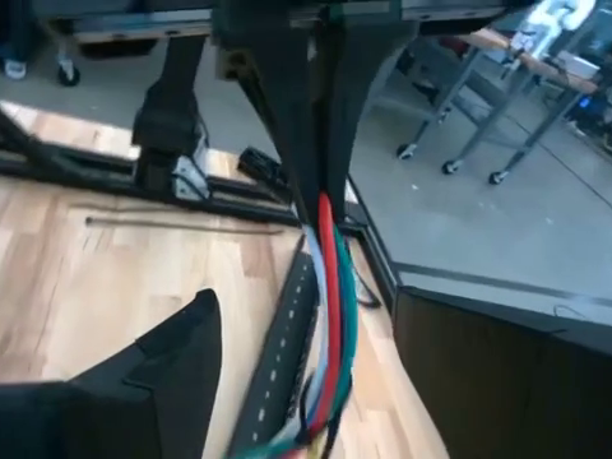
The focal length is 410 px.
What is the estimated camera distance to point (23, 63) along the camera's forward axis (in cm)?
202.4

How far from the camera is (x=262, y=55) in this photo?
14.0 centimetres

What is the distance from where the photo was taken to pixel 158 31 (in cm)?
14.3

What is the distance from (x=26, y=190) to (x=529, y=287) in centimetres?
279.2

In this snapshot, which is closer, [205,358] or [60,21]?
[205,358]

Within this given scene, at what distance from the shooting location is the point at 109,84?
2.32m

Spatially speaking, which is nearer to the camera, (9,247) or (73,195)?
(9,247)

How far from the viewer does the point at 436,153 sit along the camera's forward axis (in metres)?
3.70

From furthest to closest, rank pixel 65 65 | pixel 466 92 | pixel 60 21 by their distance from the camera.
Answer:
pixel 466 92 → pixel 65 65 → pixel 60 21

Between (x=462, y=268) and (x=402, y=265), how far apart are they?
1.533 feet

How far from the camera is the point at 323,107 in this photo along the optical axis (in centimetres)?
16.4

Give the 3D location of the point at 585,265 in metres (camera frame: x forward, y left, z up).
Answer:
(3.247, -2.069, -0.272)

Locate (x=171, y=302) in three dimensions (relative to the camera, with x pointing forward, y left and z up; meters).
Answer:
(0.490, 0.165, -0.090)

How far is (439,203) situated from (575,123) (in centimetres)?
409.5

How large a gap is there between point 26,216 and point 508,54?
3303mm

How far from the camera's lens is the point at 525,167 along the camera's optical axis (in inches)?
173.20

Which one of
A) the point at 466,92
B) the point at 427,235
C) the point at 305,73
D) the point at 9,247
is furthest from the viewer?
the point at 466,92

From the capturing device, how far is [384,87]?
127.79 inches

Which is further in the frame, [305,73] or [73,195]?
[73,195]

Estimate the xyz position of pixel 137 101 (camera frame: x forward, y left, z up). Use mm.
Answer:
(2313, 983, 744)

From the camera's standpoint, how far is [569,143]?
224.77 inches

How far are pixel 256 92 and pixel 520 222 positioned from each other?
3.61 meters

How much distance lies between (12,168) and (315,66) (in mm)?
530
